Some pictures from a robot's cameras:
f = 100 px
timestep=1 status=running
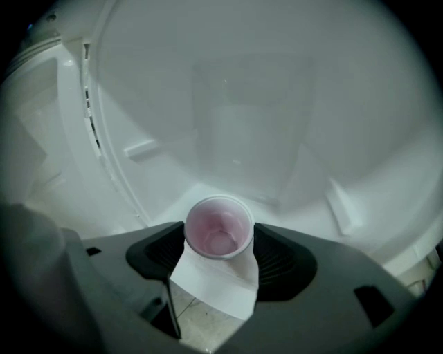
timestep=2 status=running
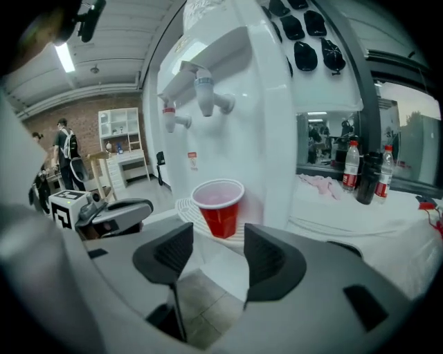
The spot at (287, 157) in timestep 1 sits 18.4 cm from the camera.
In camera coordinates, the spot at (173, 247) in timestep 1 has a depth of 6.9 cm.
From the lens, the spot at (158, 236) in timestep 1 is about 5.8 cm away.
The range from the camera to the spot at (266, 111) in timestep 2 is 9.3 cm.
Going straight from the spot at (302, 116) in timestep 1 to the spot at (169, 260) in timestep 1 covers 26.0 cm.
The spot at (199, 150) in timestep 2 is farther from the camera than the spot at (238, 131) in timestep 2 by 6.8 cm.
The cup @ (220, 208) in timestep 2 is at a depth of 11.7 cm.
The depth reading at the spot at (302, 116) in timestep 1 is 14.4 cm.
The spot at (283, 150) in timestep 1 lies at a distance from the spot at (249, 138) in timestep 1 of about 7.1 cm.
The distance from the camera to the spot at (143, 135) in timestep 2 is 234.8 cm.
